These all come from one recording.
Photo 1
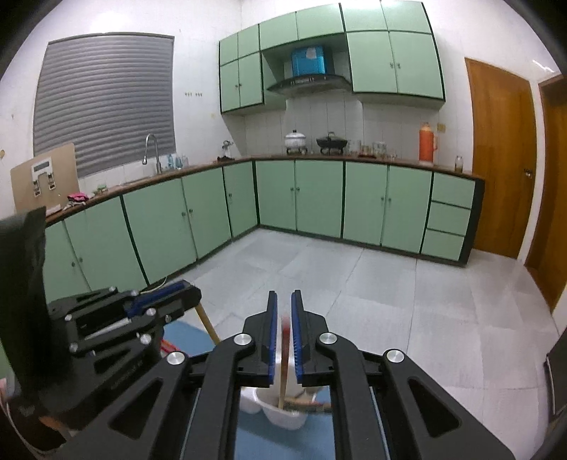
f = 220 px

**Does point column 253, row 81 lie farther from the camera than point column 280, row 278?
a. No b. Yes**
b

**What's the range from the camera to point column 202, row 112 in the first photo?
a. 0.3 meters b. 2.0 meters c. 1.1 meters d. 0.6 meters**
b

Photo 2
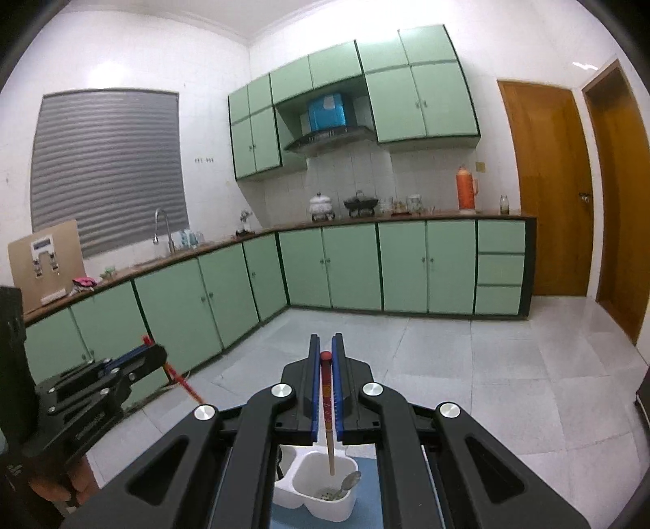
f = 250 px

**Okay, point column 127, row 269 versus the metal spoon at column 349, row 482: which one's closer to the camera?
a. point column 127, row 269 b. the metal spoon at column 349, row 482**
b

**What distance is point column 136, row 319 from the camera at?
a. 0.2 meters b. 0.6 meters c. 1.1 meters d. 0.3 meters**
c

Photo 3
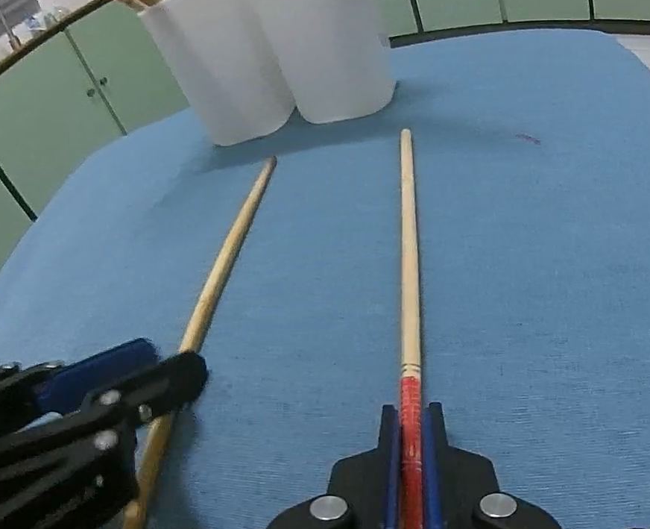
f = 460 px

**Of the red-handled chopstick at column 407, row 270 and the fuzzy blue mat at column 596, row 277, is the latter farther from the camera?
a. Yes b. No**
b

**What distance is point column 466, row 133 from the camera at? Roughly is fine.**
0.2 meters.

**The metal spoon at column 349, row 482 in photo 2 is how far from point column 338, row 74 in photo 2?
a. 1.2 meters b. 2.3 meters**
b

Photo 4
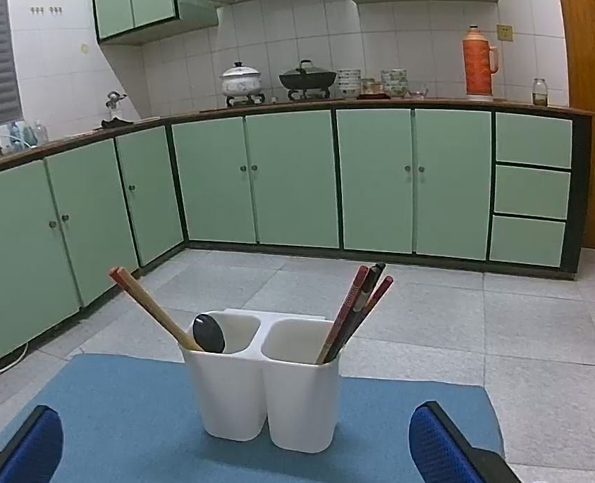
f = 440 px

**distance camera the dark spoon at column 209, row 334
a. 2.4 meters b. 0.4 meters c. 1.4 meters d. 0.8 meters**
b

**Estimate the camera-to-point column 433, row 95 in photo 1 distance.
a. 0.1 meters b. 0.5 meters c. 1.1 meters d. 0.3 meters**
c

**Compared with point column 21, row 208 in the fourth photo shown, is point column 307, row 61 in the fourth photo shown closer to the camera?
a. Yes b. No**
b

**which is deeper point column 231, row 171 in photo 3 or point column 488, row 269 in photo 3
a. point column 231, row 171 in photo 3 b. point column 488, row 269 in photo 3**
a

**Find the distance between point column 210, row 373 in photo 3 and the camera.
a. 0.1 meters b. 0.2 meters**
b

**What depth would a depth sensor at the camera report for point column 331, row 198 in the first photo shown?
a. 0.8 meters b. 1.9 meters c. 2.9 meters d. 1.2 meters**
b

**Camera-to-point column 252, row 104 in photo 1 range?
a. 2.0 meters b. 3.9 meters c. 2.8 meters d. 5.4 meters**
a

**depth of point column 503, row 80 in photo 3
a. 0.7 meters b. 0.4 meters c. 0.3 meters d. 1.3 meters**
c

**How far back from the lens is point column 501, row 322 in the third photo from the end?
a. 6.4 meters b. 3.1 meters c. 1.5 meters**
c

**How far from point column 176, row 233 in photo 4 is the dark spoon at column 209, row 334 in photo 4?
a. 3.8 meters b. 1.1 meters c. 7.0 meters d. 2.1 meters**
d

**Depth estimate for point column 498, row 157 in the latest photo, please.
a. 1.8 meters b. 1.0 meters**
a

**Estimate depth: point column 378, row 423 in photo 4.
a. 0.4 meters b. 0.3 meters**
a

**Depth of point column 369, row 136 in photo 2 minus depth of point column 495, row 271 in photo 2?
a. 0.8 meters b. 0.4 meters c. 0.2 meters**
b

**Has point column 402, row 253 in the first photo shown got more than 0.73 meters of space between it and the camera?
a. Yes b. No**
a

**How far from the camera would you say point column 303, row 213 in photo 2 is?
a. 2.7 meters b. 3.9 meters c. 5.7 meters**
a

